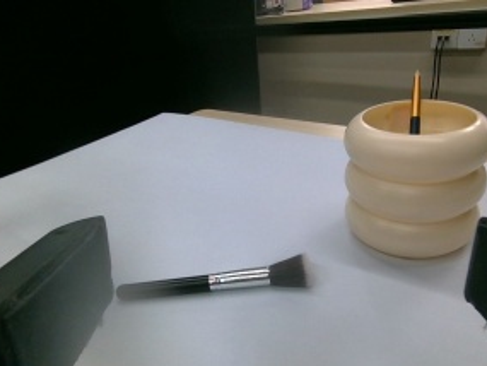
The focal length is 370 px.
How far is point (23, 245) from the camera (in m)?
0.37
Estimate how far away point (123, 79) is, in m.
1.14
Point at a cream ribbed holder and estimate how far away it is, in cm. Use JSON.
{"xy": [414, 175], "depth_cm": 24.4}
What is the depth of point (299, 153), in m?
0.49
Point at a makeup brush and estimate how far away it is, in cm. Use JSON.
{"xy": [282, 274], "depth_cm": 27.4}
